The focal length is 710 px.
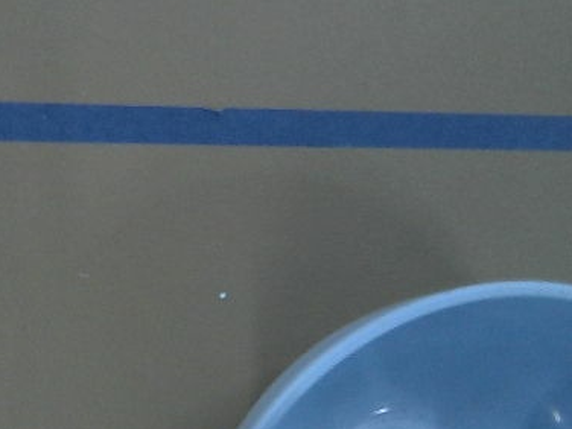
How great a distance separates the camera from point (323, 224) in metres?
0.200

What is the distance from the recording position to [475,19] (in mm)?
211

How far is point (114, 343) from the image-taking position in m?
0.185

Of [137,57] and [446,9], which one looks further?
[446,9]

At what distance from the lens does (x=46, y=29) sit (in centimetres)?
18.2

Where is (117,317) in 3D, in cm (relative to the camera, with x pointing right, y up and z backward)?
(-4.5, -2.8, -18.6)

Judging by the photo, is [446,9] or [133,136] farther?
[446,9]

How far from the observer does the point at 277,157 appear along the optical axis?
19.7 centimetres

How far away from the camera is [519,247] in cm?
21.5

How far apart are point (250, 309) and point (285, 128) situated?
0.167ft

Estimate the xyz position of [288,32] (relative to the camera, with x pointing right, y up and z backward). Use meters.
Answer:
(0.000, 0.050, -0.198)

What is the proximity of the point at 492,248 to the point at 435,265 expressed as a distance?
0.70 inches

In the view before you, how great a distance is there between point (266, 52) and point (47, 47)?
58 millimetres

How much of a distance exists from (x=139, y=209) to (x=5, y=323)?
0.046m

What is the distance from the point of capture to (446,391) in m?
0.191

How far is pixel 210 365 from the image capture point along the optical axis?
19.2 centimetres

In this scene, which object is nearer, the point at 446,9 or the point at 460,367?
the point at 460,367

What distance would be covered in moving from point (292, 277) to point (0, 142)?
3.40 inches

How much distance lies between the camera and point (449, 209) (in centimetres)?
20.9

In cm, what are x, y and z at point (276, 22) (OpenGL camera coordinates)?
(-0.3, 5.2, -19.7)

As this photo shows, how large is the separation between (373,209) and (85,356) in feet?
0.294
